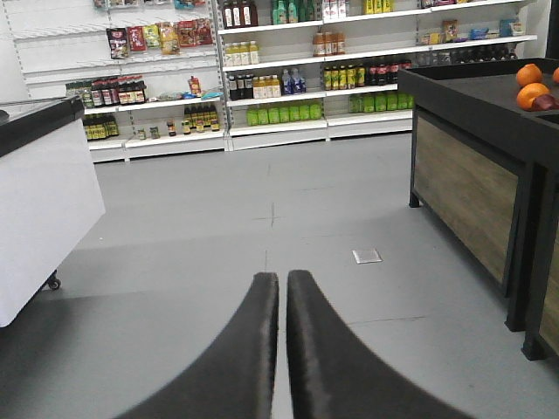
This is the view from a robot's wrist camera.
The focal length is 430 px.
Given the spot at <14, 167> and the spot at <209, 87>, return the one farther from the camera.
the spot at <209, 87>
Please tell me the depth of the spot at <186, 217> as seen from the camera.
2.64m
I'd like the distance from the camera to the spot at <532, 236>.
1.30m
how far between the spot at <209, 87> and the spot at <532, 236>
3.42m
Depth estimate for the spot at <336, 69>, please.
3.96m
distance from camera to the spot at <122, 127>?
4.24m
